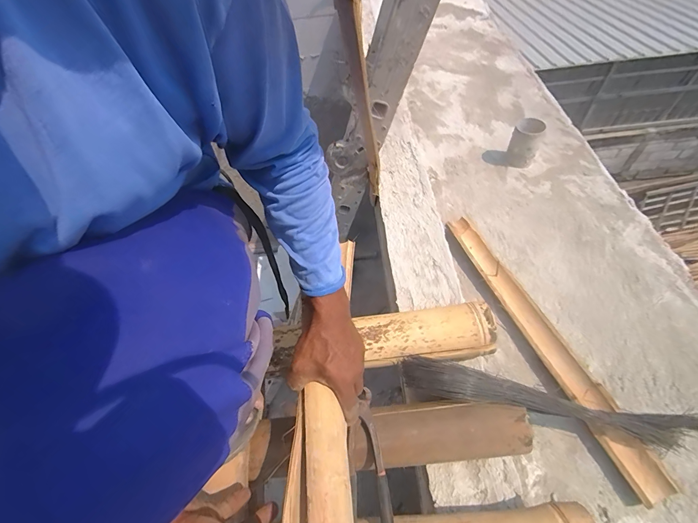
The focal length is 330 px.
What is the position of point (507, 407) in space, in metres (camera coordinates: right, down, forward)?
(0.217, 0.200, 0.454)

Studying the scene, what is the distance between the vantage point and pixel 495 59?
4.089 ft

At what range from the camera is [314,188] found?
0.362 meters

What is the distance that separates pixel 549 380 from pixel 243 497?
0.525 m

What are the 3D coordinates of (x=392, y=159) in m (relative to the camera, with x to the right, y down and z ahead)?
(0.117, -0.273, 0.882)

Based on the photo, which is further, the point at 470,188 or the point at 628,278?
the point at 470,188

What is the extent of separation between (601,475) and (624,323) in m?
0.291

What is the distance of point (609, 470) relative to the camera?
1.721 feet

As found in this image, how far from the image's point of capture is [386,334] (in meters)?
0.532

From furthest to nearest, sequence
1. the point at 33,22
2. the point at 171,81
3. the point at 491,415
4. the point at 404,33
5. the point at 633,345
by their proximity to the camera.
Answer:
the point at 633,345 > the point at 404,33 > the point at 491,415 > the point at 171,81 > the point at 33,22

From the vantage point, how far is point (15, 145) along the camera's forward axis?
0.133m

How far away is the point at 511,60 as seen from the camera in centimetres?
121.7

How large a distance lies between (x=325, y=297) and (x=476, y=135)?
883 millimetres

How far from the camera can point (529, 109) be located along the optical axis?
106.8cm

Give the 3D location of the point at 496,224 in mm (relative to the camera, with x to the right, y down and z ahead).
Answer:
(362, -90, 810)

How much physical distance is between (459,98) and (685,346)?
36.11 inches

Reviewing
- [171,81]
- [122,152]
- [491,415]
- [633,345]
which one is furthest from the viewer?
[633,345]

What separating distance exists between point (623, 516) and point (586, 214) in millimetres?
618

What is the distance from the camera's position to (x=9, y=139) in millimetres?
131

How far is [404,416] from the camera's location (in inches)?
18.28

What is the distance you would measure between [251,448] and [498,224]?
70.7 centimetres

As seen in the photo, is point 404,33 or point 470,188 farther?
point 470,188
